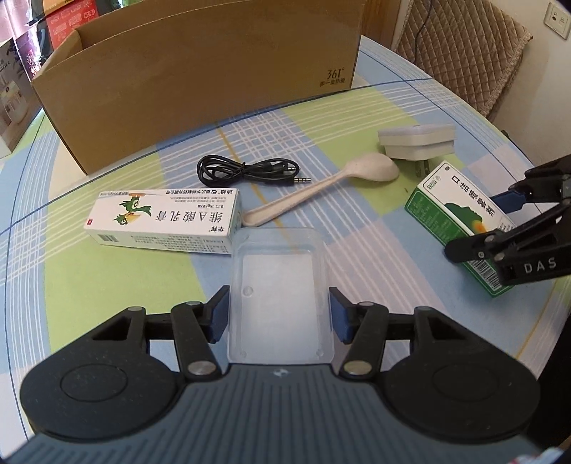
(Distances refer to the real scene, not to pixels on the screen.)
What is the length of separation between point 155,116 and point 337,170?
0.180m

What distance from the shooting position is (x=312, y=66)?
0.252 meters

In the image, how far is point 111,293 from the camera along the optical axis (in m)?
0.166

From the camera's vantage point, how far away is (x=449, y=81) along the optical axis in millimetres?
629

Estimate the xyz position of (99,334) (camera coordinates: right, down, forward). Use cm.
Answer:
(-6.0, 3.5, 6.7)

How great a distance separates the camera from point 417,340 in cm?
7.0

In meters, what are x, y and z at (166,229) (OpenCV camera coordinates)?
(-0.074, 0.002, 0.163)

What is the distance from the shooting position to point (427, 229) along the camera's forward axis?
0.198 m

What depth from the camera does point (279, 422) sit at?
0.043 metres

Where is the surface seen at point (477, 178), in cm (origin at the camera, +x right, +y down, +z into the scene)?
(21.9, -5.4, 23.3)

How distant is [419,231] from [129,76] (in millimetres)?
276

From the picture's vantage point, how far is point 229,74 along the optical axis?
0.723 feet

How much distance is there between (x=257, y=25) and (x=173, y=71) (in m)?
0.084

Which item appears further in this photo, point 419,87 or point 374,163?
point 419,87

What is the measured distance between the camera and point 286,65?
0.238 metres

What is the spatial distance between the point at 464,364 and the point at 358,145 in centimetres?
23.4

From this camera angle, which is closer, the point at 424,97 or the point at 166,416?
the point at 166,416

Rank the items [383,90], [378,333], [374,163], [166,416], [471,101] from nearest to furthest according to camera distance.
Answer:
1. [166,416]
2. [378,333]
3. [374,163]
4. [383,90]
5. [471,101]

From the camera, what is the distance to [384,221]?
7.95 inches

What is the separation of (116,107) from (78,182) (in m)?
0.099

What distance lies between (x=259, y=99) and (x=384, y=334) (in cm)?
26.0

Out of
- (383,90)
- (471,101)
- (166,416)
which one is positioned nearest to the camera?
(166,416)

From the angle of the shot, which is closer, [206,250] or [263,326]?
[263,326]
